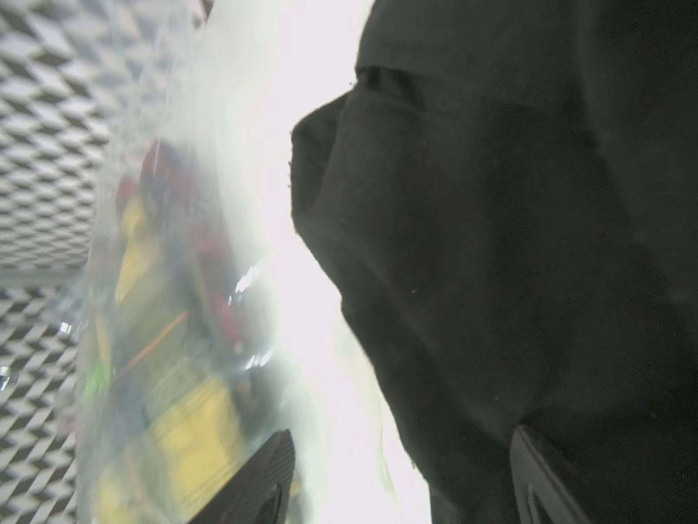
**Question:** Between point (430,110) and point (17,380), which is at greater depth?
**Answer:** point (17,380)

**Question:** Does point (29,413) sit beyond the 1000 millimetres mark from the camera?
**Answer:** nope

**Question:** Give me the depth of point (42,474). I need it in millimeters. Leave out the unit.
**Answer:** 543

**Question:** Point (508,477) and point (567,470): which of them is farther from the lens?
**Answer:** point (508,477)

**Question:** Tell me how far it is between point (567,470) and point (430,110). I need it in millimeters. Leave out the unit.
**Answer:** 98

**Question:** is point (42,266) further away than 300 millimetres from cam
**Answer:** yep

**Question:** What's the length of the vector from point (42,266) to point (17,380), in millimeters? Leave out the unit.
**Answer:** 194

**Question:** If you stretched a string from point (508,477) straight to point (29,413), how long would it be, in millimeters? Leave out the unit.
**Answer:** 805

